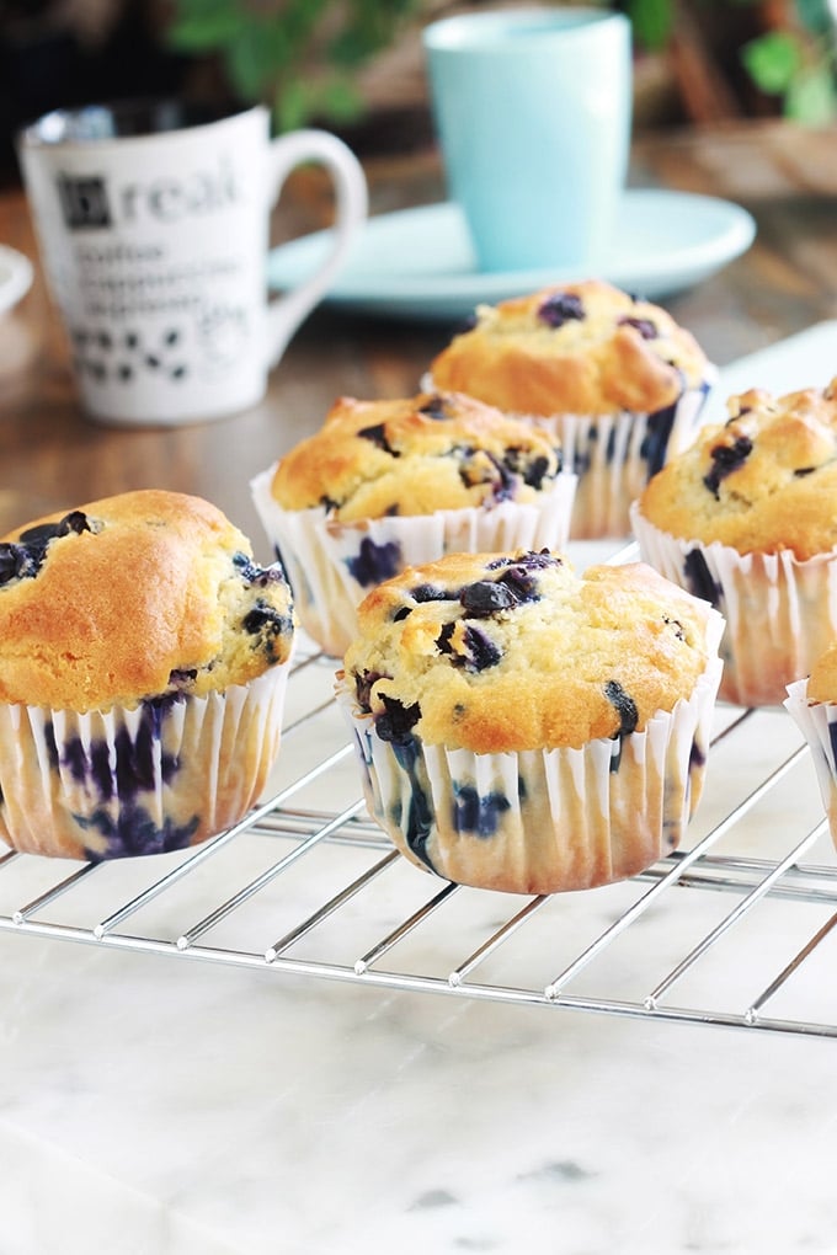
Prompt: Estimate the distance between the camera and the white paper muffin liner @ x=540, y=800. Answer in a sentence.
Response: The depth of the white paper muffin liner @ x=540, y=800 is 52 cm.

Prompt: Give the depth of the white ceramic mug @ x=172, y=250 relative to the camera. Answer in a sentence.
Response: The camera is separated from the white ceramic mug @ x=172, y=250 by 80 cm.

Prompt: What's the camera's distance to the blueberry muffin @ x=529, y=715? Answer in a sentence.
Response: Measured from the camera, the blueberry muffin @ x=529, y=715 is 51 cm away.

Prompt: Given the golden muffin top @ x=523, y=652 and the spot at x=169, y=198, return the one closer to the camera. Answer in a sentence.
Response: In this photo, of the golden muffin top @ x=523, y=652 and the spot at x=169, y=198, the one closer to the camera is the golden muffin top @ x=523, y=652.

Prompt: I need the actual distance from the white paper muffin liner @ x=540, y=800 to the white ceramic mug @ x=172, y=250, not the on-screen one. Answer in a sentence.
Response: From the white paper muffin liner @ x=540, y=800 to the white ceramic mug @ x=172, y=250 it is 34 cm.

